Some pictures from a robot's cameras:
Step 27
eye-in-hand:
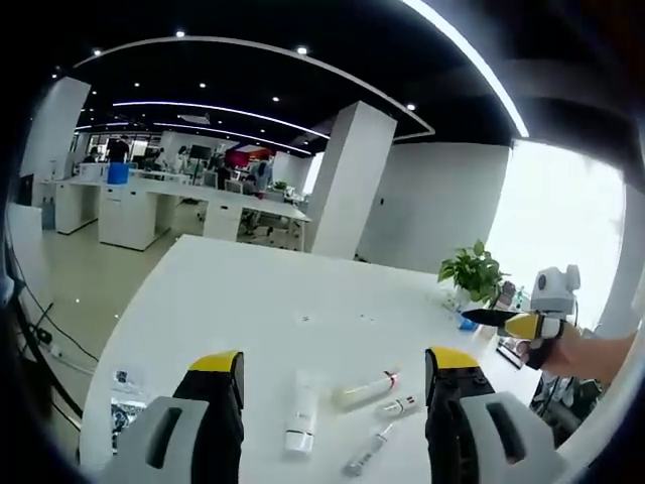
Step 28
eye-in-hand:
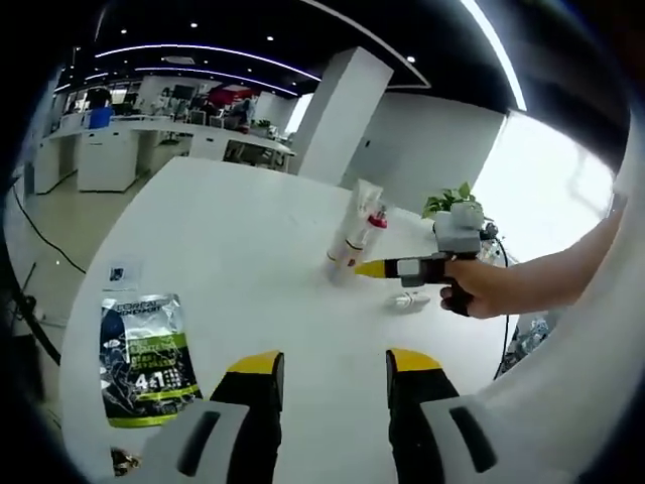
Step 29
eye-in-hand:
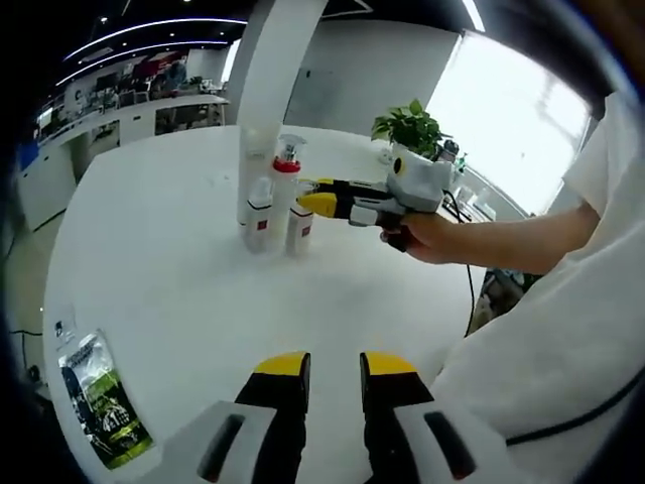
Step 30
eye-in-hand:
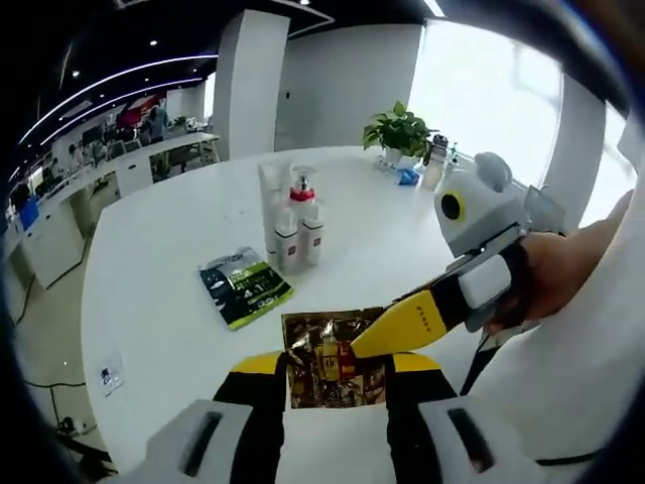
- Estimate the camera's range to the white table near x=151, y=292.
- It's roughly 270 millimetres from the lens.
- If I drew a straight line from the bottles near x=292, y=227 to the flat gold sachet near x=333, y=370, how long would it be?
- About 236 millimetres, straight-line.
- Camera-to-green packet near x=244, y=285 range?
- Roughly 319 millimetres from the viewpoint.
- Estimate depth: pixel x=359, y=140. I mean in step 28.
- 2649 millimetres.
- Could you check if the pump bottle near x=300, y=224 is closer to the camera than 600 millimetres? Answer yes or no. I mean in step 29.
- Yes.
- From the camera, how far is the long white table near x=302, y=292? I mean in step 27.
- It's about 711 millimetres away.
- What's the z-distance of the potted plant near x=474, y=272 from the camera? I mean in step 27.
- Roughly 861 millimetres from the viewpoint.
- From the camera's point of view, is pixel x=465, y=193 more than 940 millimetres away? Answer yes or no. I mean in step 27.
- Yes.
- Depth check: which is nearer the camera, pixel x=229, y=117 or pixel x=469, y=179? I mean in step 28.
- That's pixel x=469, y=179.
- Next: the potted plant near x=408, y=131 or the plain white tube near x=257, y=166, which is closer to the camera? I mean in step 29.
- Closer: the plain white tube
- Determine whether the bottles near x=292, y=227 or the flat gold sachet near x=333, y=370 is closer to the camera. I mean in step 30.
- The flat gold sachet is in front.
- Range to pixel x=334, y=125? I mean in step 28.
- It's 2383 millimetres away.
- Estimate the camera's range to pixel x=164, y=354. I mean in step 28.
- Around 149 millimetres.
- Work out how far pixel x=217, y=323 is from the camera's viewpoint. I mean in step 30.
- Roughly 262 millimetres.
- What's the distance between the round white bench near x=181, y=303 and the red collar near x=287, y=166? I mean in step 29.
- It's about 230 millimetres.
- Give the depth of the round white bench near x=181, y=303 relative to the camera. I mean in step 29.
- 212 millimetres, roughly.
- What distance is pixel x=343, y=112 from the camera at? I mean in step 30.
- Maybe 2342 millimetres.
